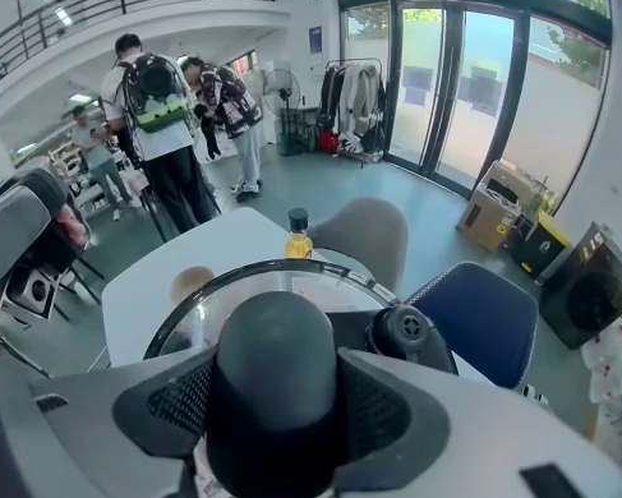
I'd like the distance from the camera to the surface at column 438, row 300. [metres]
0.50
If you measured from the camera, would the surface at column 121, row 295 or the surface at column 134, row 234 be closer?
surface at column 121, row 295
Need the closer of the surface at column 120, row 293 and the surface at column 293, row 162 to the camera.
surface at column 120, row 293
What distance is the surface at column 350, row 175 from the camera at? [metres]
2.91
Any idea how far the surface at column 120, row 293 is from the surface at column 350, row 175? [metres]
3.05
How far back from the lens is the surface at column 252, row 147? [metres]
1.93
Please determine how far apart the surface at column 252, row 147 and the surface at column 438, row 300 are. [metres]
2.15
